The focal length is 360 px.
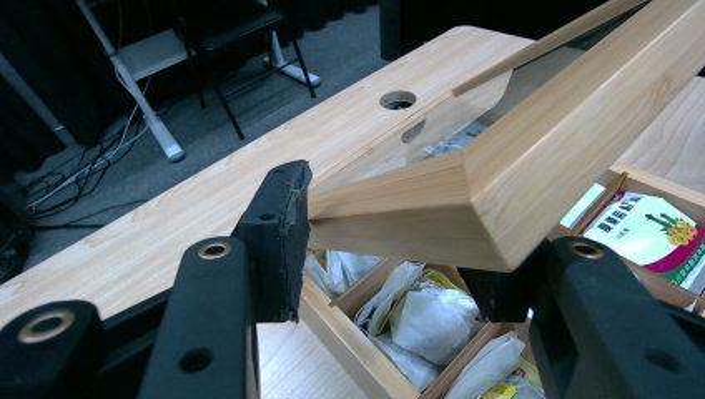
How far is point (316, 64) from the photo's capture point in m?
2.121

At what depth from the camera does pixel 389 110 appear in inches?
18.87

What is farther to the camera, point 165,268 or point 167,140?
point 167,140

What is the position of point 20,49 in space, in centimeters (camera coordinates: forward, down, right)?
(149.4, -62.8, -138.1)

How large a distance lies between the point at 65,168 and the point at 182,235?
5.851ft

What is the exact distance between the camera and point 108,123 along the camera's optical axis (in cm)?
189.9

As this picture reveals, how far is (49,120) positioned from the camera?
1.769m

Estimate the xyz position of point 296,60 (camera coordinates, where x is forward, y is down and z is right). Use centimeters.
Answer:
(208.9, -80.8, -32.5)

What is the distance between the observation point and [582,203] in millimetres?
252

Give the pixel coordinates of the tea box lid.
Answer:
[531,157]

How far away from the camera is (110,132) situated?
188.3cm

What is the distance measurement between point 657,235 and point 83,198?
6.201ft

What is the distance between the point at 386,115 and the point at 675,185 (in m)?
0.307

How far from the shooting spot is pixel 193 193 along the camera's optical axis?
0.416 meters

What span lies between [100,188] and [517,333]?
1.834m

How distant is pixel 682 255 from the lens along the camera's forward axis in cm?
21.5

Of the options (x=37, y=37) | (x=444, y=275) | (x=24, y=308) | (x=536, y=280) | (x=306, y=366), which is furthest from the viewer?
(x=37, y=37)

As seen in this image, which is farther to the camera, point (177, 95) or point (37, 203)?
point (177, 95)
